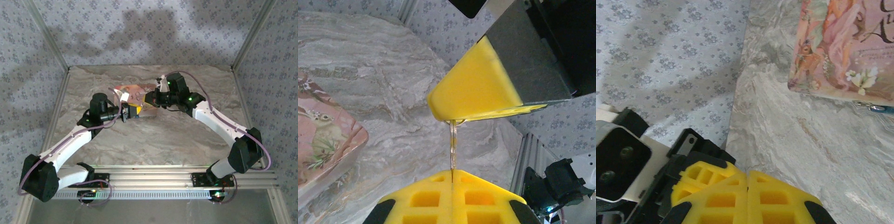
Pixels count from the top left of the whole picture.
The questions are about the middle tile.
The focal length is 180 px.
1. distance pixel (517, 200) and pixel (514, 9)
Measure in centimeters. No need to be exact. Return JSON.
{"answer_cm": 8}
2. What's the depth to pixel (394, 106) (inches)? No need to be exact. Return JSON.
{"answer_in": 17}
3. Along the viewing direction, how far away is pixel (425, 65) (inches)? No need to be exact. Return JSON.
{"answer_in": 25}
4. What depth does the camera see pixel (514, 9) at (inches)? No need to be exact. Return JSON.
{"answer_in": 3}
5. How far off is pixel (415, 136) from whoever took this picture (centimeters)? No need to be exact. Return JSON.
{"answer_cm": 41}
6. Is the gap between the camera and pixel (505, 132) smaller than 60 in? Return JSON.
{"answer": true}
